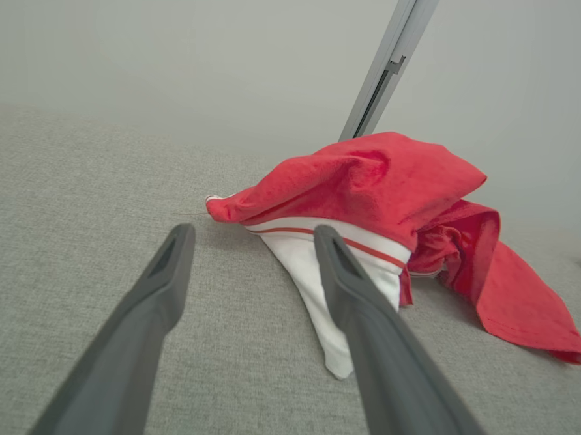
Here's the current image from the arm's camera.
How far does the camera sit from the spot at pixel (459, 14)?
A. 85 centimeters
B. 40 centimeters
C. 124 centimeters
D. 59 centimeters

D.

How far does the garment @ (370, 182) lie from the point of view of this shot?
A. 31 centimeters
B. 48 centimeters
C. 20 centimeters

C.

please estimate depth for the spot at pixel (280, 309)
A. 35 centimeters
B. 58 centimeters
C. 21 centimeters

C.

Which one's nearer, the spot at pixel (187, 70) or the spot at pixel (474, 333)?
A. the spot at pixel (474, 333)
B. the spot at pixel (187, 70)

A.

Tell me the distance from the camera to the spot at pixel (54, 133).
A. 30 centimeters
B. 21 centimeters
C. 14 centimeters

A.

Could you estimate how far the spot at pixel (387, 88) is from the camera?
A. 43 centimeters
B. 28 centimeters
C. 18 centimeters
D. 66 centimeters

D.

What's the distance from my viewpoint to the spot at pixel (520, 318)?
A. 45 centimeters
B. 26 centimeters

B.

